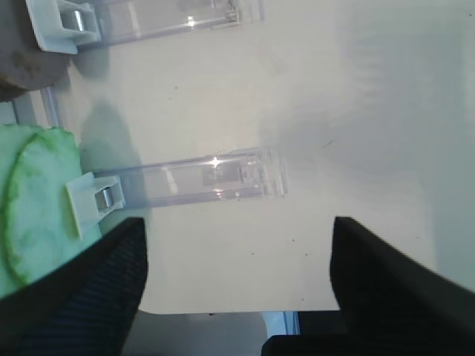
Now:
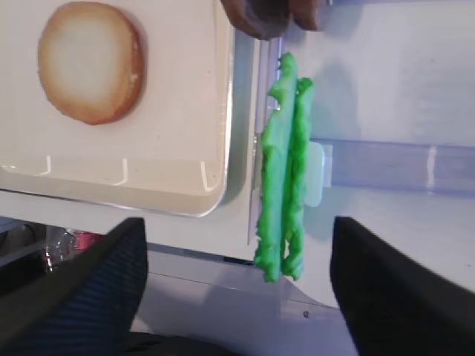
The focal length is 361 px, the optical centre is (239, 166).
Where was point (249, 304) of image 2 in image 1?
[158, 317]
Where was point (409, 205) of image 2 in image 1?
[193, 215]
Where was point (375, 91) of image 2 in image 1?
[139, 123]
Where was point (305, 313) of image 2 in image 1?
[210, 314]
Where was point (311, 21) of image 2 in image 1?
[18, 87]
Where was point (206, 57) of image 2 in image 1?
out of view
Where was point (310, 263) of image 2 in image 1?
hidden
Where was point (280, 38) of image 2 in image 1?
[48, 88]
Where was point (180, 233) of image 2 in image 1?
hidden
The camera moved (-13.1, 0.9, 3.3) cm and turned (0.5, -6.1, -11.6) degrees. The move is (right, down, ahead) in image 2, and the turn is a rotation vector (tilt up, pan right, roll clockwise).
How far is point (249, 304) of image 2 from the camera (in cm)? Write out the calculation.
In image 1: (158, 317)
Lens distortion: small
Without the rotation = (158, 317) rotated by (-0.5, 6.1, 11.6) degrees = (169, 302)
Disparity in x = 169 - 249 = -80 px
Pixels from centre = 169 - 239 = -70 px
Depth = (focal length × move right - pixels from centre × move ahead) / disparity = (361 × (-13.1) - (-70) × 3.3) / (-80) = (-4729.1 - (-231)) / (-80) = -4498.1 / (-80) = 56.2 cm
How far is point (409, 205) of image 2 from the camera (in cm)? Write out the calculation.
In image 1: (193, 215)
Lens distortion: small
Without the rotation = (193, 215) rotated by (-0.5, 6.1, 11.6) degrees = (222, 211)
Disparity in x = 222 - 409 = -187 px
Pixels from centre = 222 - 239 = -17 px
Depth = (focal length × move right - pixels from centre × move ahead) / disparity = (361 × (-13.1) - (-17) × 3.3) / (-187) = (-4729.1 - (-56.1)) / (-187) = -4673 / (-187) = 25.0 cm
